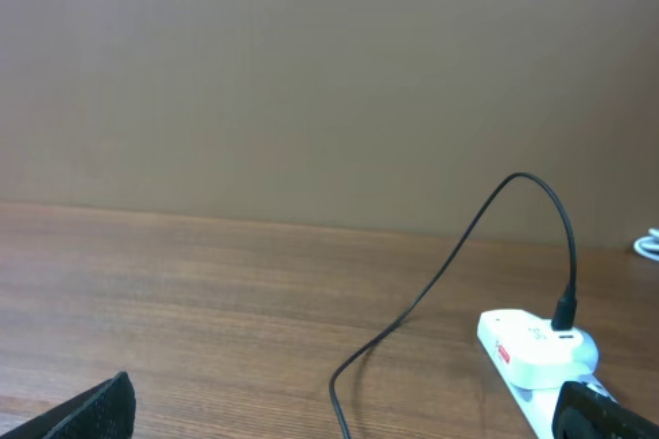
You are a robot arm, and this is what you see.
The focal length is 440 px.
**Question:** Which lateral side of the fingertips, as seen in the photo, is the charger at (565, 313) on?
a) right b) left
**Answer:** a

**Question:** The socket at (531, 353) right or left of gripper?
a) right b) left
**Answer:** a

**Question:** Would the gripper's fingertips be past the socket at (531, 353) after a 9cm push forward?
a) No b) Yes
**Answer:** a

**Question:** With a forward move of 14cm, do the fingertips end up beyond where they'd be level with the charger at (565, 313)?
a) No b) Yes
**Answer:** a

